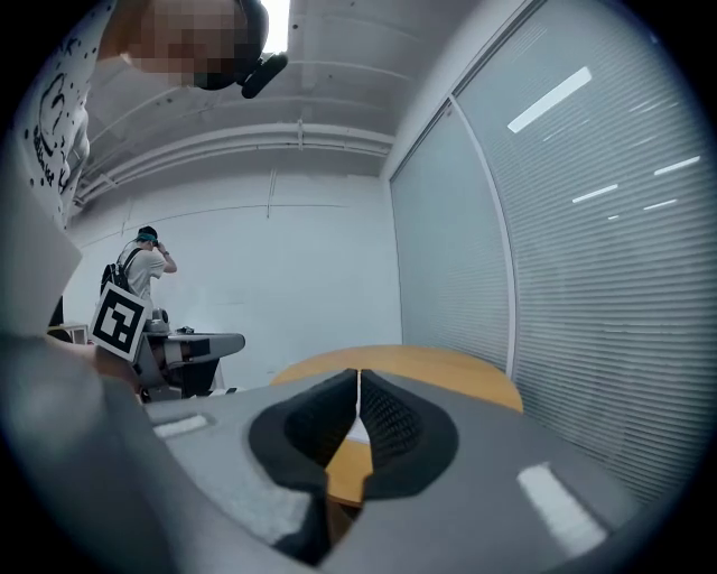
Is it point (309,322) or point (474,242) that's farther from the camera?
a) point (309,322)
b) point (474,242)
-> a)
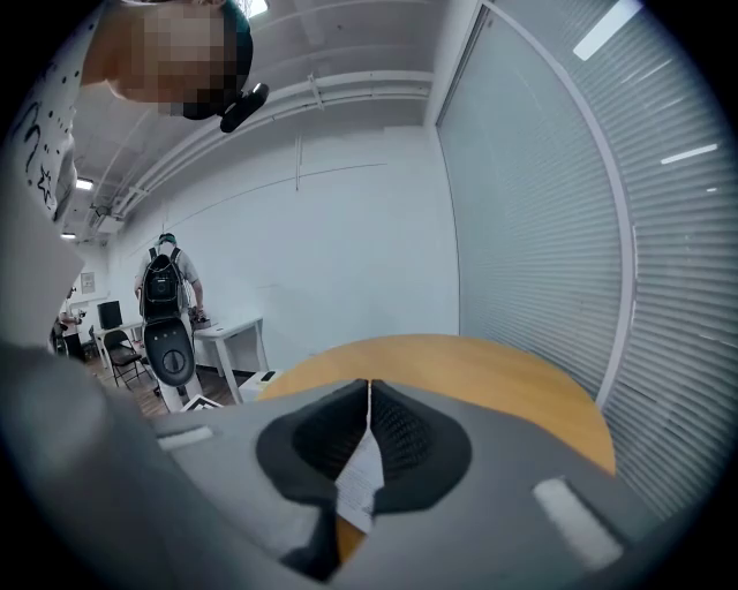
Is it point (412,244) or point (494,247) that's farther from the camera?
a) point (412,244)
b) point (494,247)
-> a)
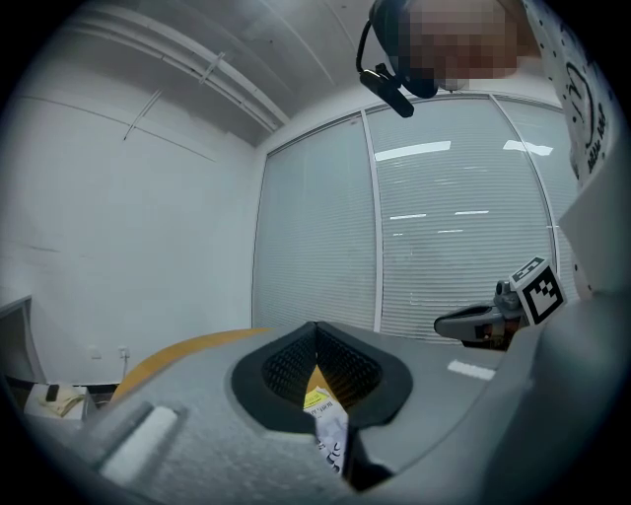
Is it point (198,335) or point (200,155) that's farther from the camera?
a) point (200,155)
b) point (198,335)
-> a)
